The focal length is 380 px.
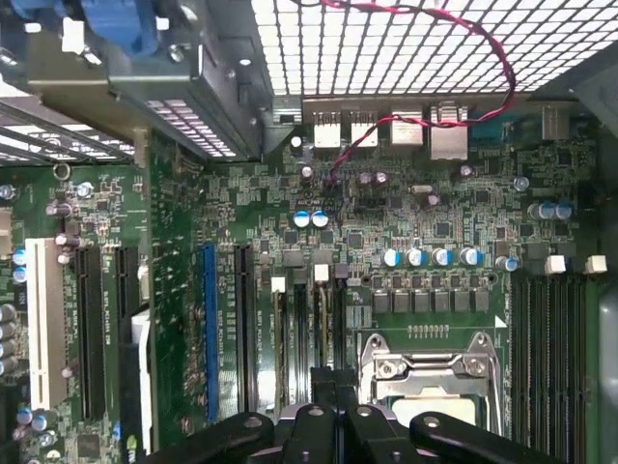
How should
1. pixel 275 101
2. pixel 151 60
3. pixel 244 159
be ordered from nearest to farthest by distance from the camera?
pixel 151 60, pixel 275 101, pixel 244 159

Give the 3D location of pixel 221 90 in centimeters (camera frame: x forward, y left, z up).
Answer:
(11.4, 2.6, 4.4)

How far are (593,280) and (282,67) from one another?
0.592 feet

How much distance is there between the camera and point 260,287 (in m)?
0.200

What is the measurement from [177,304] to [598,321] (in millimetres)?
213

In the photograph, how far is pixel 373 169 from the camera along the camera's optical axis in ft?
0.651

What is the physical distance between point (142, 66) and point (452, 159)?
0.432ft

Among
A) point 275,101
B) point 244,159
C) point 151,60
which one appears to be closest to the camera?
point 151,60

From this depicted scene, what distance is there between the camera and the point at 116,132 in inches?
5.27

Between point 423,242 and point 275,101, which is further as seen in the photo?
point 423,242

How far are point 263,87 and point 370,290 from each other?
112 mm

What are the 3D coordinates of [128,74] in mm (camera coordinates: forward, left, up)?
(90, 42, 39)

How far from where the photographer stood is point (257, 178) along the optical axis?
7.87 inches

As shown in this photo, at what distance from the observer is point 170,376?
5.66 inches

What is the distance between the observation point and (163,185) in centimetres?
14.0

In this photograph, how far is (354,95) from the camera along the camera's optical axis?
16.3 centimetres

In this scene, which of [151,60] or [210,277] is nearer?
[151,60]

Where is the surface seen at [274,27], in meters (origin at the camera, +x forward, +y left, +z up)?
(0.106, 0.009, 0.058)

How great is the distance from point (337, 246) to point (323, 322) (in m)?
0.040

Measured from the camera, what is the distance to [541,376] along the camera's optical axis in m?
0.198

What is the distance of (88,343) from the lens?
7.64 inches

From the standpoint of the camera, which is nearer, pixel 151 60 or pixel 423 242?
pixel 151 60

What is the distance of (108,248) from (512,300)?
21.4 centimetres
